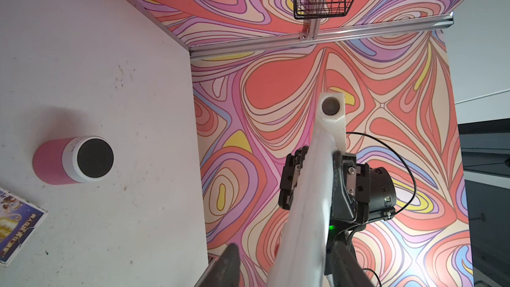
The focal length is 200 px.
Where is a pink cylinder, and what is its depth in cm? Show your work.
Position in the image: (47, 159)
Edges: (52, 140), (56, 184)
Size in the image = √((56 - 52)² + (184 - 140)²) = 44 px
True size ≈ 5.6 cm
Depth = focal length · true size / size in the image = 200 · 5.6 / 44 = 25.5 cm
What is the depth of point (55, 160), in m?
0.262
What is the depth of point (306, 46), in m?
0.770
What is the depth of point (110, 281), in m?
0.353
